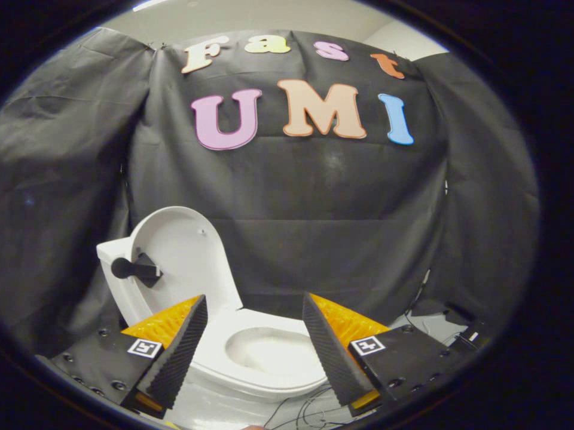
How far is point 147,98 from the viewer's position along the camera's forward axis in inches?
25.17

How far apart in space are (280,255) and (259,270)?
11.3cm

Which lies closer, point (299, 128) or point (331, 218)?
point (299, 128)

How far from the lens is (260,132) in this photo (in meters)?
0.685

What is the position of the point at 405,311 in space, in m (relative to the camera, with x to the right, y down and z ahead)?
(0.691, 0.595, 0.821)

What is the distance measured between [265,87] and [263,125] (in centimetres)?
20.8

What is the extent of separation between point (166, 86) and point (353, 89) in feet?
2.978

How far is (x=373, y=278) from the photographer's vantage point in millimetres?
789

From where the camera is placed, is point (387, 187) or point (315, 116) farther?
point (387, 187)

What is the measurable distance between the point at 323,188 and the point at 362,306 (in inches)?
25.60

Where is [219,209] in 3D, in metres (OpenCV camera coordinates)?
(-0.265, -0.027, 0.743)

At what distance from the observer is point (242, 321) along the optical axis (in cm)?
49.0

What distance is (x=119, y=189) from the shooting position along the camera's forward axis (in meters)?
0.615

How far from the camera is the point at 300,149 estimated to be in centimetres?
70.4

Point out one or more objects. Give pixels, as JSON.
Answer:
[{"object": "pale wall", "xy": [260, 15]}]

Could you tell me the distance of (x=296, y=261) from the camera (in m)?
0.768

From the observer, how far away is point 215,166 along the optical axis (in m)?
0.726

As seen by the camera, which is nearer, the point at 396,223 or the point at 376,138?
the point at 376,138
